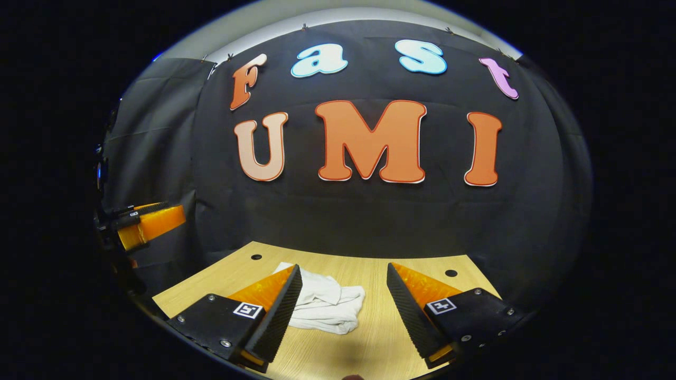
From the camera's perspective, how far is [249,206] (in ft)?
2.21

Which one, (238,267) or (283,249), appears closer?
(238,267)

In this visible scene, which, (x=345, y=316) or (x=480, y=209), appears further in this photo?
(x=480, y=209)

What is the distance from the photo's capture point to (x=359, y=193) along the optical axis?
56.6cm

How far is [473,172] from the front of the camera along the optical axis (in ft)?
1.53

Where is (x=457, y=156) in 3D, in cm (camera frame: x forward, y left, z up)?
(46.4, -40.6, 14.7)

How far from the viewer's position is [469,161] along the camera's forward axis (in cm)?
46.0

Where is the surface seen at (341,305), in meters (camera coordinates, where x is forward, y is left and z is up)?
(0.369, -0.006, -0.347)

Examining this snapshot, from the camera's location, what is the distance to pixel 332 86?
0.47 m

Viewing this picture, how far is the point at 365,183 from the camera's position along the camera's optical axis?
0.55 m

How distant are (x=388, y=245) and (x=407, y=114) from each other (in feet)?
1.77

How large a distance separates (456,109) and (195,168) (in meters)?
1.21

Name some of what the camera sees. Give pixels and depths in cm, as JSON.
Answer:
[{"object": "trousers", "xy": [327, 306], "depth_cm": 36.9}, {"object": "pale wooden table", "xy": [370, 275], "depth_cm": 54.6}]

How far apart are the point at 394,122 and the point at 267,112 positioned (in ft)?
1.53

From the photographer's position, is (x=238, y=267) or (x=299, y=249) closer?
(x=238, y=267)

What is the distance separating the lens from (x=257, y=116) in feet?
1.81

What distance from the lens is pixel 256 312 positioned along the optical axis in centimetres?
6.2

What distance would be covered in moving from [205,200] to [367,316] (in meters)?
0.92
